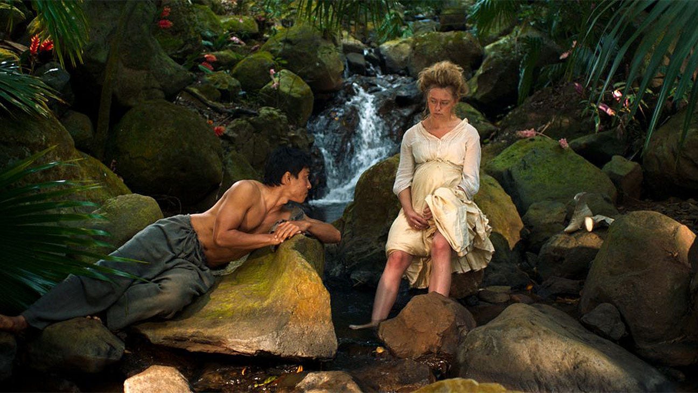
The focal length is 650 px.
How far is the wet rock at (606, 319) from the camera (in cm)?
425.0
